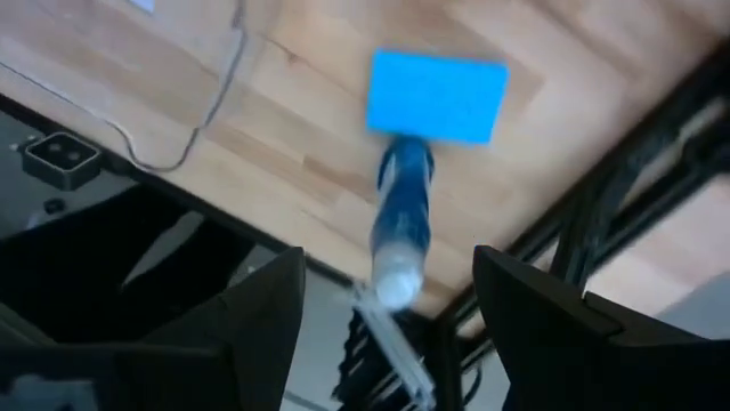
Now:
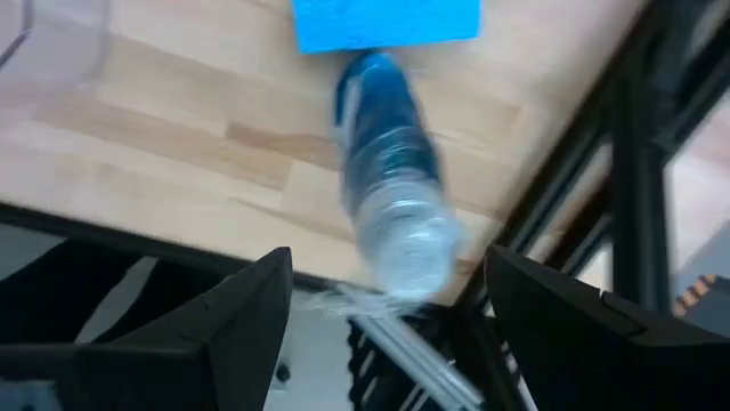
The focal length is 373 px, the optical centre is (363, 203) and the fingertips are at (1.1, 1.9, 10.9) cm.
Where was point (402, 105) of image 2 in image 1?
[417, 198]
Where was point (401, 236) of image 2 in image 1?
[394, 276]
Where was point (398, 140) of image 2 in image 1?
[407, 220]
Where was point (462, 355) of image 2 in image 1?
[430, 355]
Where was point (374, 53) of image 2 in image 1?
[415, 140]
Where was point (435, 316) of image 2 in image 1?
[418, 324]
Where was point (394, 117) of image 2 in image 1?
[410, 202]
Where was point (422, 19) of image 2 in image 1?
[452, 126]
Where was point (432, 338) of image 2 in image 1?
[413, 338]
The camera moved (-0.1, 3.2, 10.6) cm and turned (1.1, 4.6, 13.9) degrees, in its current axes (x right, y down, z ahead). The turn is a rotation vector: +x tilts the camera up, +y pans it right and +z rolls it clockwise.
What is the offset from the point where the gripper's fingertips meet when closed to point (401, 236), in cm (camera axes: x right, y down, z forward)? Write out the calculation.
In image 1: (394, 276)
Lens distortion: small
With the camera's turn undone = (394, 276) rotated by (-1.1, -4.6, -13.9) degrees = (382, 277)
Parallax in y = 277 − 236 = 41 px
Pixels from centre = 277 − 203 = 74 px
Depth = (focal length × move down − pixels from centre × move ahead) ÷ parallax = (373 × 3.2 − 74 × 10.6) ÷ 41 = (1193.6 − 784.4) ÷ 41 = 409.2 ÷ 41 = 10.0 cm
Right of the camera = (x − centre x) × depth ÷ focal length = (401 − 363) × 10.0 ÷ 373 = 1.0 cm
Down from the camera = (y − centre y) × depth ÷ focal length = (236 − 203) × 10.0 ÷ 373 = 0.9 cm
Offset = (right, down, depth) − fingertips = (1.0, 0.9, 10.0) − (1.1, 1.9, 10.9) = (-0.1, -1.0, -0.9) cm
Between the fingers? maybe
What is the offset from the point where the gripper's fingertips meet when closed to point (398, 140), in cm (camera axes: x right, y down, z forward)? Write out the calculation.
In image 1: (407, 220)
Lens distortion: small
With the camera's turn undone = (407, 220) rotated by (-1.1, -4.6, -13.9) degrees = (381, 220)
Parallax in y = 220 − 140 = 80 px
Pixels from centre = 220 − 203 = 17 px
Depth = (focal length × move down − pixels from centre × move ahead) ÷ parallax = (373 × 3.2 − 17 × 10.6) ÷ 80 = (1193.6 − 180.2) ÷ 80 = 1013.4 ÷ 80 = 12.7 cm
Right of the camera = (x − centre x) × depth ÷ focal length = (398 − 363) × 12.7 ÷ 373 = 1.2 cm
Down from the camera = (y − centre y) × depth ÷ focal length = (140 − 203) × 12.7 ÷ 373 = -2.1 cm
Offset = (right, down, depth) − fingertips = (1.2, -2.1, 12.7) − (1.1, 1.9, 10.9) = (0.1, -4.0, 1.8) cm
Between the fingers? no
